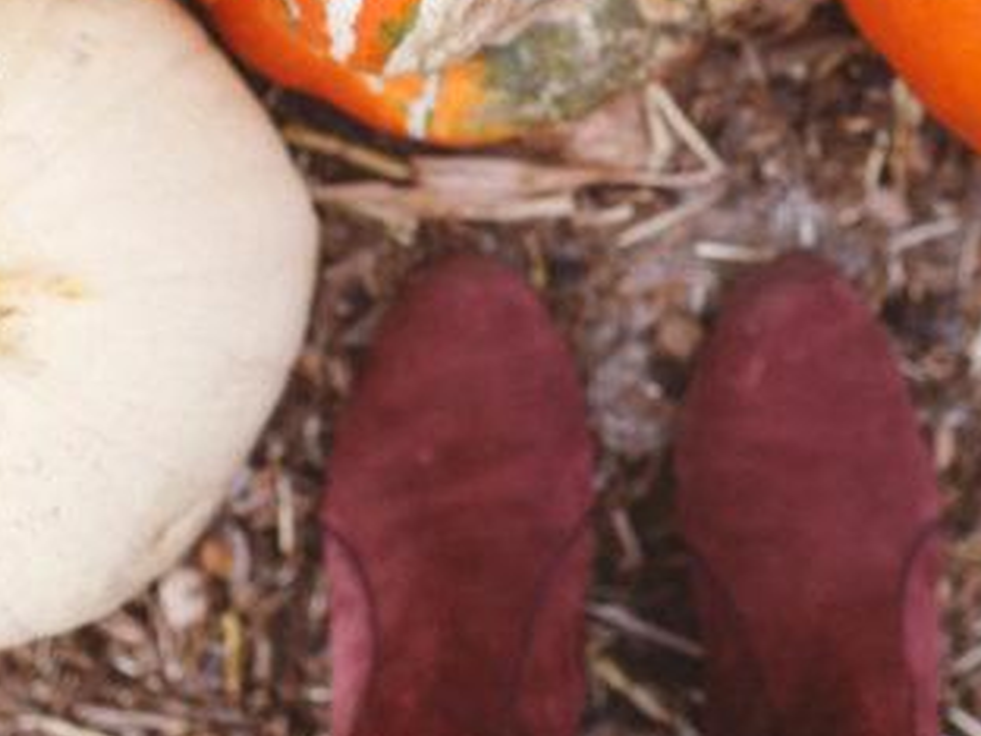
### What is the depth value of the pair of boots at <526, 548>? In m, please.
The camera is 1.053 metres from the pair of boots at <526, 548>.

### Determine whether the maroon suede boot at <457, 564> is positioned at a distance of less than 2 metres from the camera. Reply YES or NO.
YES

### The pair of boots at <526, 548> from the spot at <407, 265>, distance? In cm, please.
~10.6 centimetres

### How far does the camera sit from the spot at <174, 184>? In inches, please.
36.0 inches or so.

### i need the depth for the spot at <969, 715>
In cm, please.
I'd say 108.3 centimetres.

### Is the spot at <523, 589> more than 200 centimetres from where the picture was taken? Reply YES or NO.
NO

